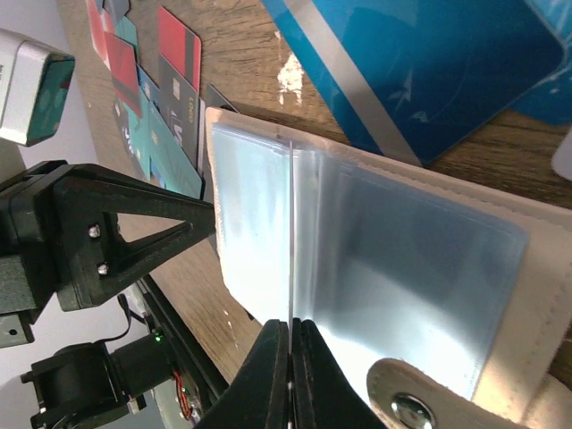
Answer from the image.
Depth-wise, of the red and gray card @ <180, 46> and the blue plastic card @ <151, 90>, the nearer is the red and gray card.
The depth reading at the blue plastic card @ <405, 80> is 8.8 cm.
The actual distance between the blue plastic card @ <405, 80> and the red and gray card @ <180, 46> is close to 14.5 cm.
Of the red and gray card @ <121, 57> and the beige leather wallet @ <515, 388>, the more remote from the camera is the red and gray card.
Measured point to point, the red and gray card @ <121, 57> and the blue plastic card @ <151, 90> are 6.2 cm apart.
